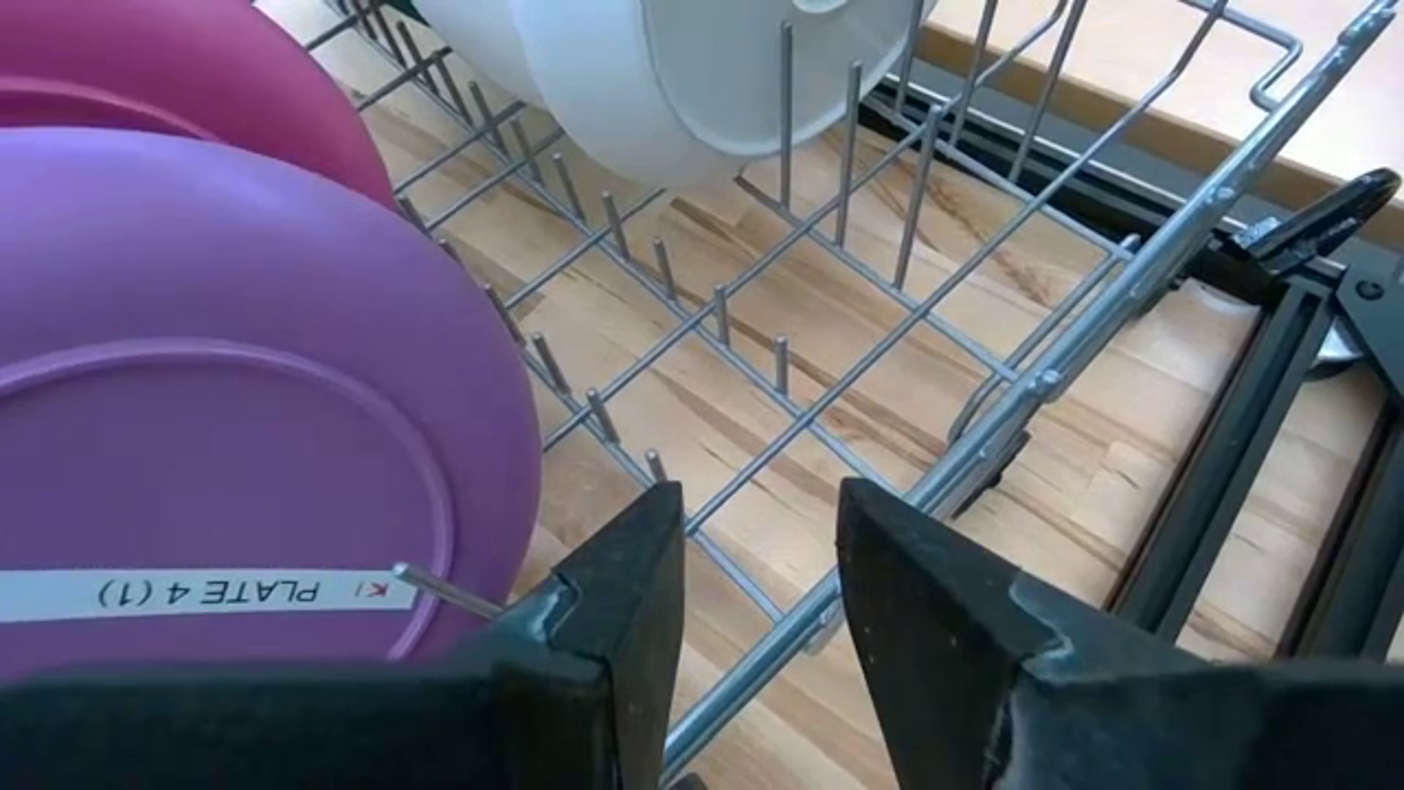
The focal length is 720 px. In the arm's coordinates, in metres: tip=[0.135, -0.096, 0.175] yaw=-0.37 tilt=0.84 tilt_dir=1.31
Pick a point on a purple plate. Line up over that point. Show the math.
Purple plate: pixel (270, 437)
Where the gripper would land: (789, 662)
Error right in the picture ≈ -0.104 m
Error up in the picture ≈ 0.026 m
Picture right, in the arm's axes = (cos(yaw), sin(yaw)) = (cos(-0.37), sin(-0.37)) = (0.932, -0.362)
Picture up, in the arm's axes = (-sin(yaw), cos(yaw)) = (0.362, 0.932)
Move = error right × picture right + error up × picture up = -0.104 × (0.932, -0.362) + 0.026 × (0.362, 0.932) = (-0.088, 0.062) m
New position = tip + move = (0.135, -0.096) + (-0.088, 0.062) = (0.047, -0.034) m
Distance to move = √((-0.088)² + 0.062²) = 0.108 m
Lined up before the move (within 0.02 m)? 0.108 ≥ 0.02, so no
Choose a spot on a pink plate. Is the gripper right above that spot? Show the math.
Pink plate: pixel (172, 66)
Where the gripper would land: (789, 662)
Error right in the picture ≈ -0.144 m
Error up in the picture ≈ 0.119 m
Picture right, in the arm's axes = (cos(yaw), sin(yaw)) = (cos(-0.37), sin(-0.37)) = (0.932, -0.362)
Picture up, in the arm's axes = (-sin(yaw), cos(yaw)) = (0.362, 0.932)
Move = error right × picture right + error up × picture up = -0.144 × (0.932, -0.362) + 0.119 × (0.362, 0.932) = (-0.091, 0.163) m
New position = tip + move = (0.135, -0.096) + (-0.091, 0.163) = (0.044, 0.067) m
Distance to move = √((-0.091)² + 0.163²) = 0.187 m
Lined up (within 0.02 m)? 0.187 ≥ 0.02, so no
